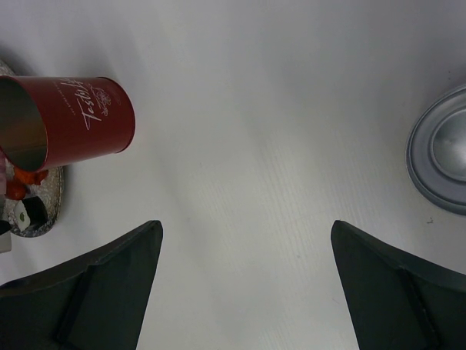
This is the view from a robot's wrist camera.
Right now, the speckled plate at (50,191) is 39.4 cm from the gripper tips.
